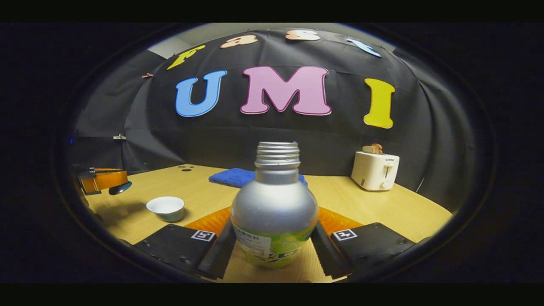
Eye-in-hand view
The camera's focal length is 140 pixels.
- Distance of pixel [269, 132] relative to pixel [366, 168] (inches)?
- 16.4 inches
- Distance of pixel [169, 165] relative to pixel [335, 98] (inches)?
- 36.9 inches
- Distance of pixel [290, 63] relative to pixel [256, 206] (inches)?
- 25.5 inches
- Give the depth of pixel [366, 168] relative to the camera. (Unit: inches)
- 15.8 inches
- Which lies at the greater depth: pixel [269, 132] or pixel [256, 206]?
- Pixel [269, 132]
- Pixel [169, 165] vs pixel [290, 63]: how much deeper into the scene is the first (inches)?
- 9.2 inches
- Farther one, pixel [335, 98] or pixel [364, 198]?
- Pixel [335, 98]
